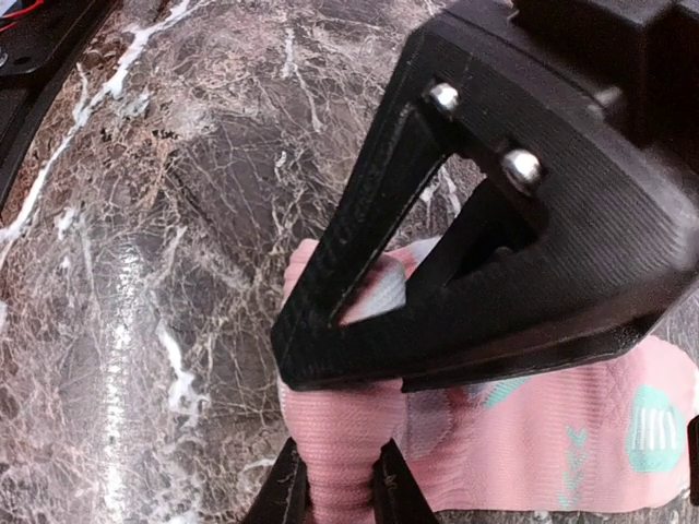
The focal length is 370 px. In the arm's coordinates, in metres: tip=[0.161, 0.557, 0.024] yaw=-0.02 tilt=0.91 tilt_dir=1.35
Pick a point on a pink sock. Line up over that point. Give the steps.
Pink sock: at (585, 437)
Going straight down, the gripper lands at: (340, 452)
Gap right in the picture: about 0.104 m
Gap up in the picture: about -0.007 m (measured in the arm's xy plane; from this camera angle, the point appears above the landing spot)
Picture right, in the arm's axes = (cos(yaw), sin(yaw)) = (cos(-0.02), sin(-0.02)) = (1.000, -0.020)
Picture up, in the arm's axes = (-sin(yaw), cos(yaw)) = (0.020, 1.000)
Move = gap right * picture right + gap up * picture up = 0.104 * (1.000, -0.020) + (-0.007) * (0.020, 1.000) = (0.104, -0.009) m
Goal = tip + move = (0.161, 0.557) + (0.104, -0.009) = (0.265, 0.548) m
Distance to move = sqrt(0.104^2 + (-0.009)^2) = 0.104 m
Already lined up (within 0.02 m)? 0.104 >= 0.02, so no
